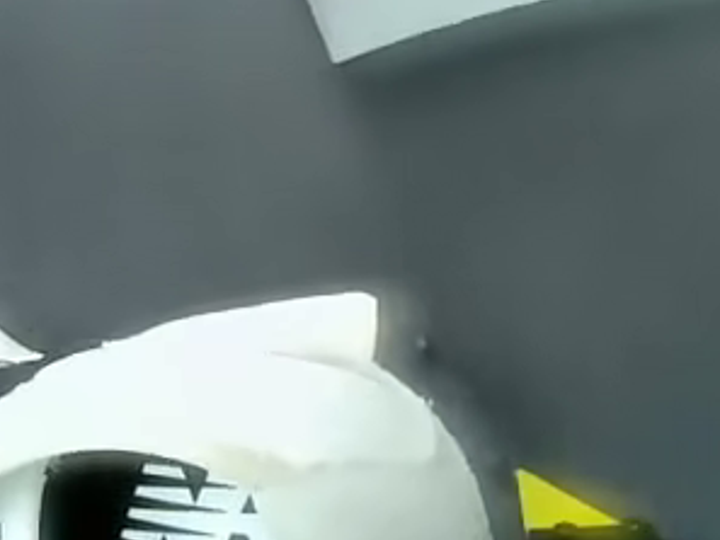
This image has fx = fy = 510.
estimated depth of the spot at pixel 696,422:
21.3 centimetres
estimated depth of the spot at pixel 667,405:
21.5 centimetres
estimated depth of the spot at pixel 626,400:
21.6 centimetres
